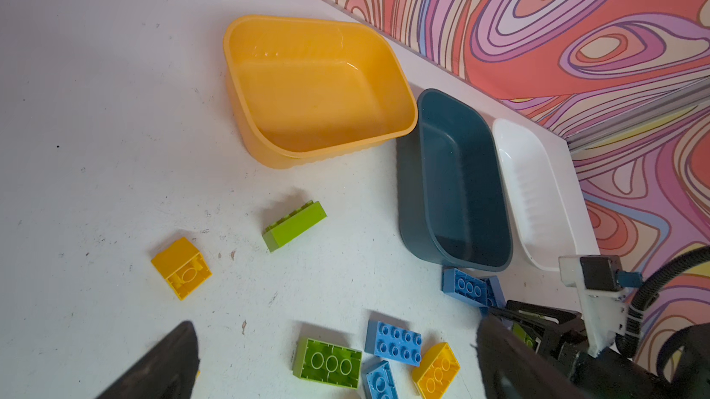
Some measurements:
Question: If the camera stays put, does the yellow lego seen at (179, 262) need to go right or left to end up horizontally centred?
Answer: Right

Question: To get the green brick seen at (324, 360) onto the yellow lego seen at (179, 262), is the required image direction down or up?
Answer: Up

Question: Relative to the yellow lego seen at (179, 262), is the blue lego seen at (392, 342) up or down in the image?
Answer: Down

Question: The yellow lego seen at (179, 262) stays where it is. Does the blue lego seen at (392, 342) need to be moved left or right to reach it?
Answer: Left

Question: To bring the yellow lego seen at (179, 262) to the green brick seen at (324, 360), should the robot move it toward the left or the right side of the image?
Answer: Right

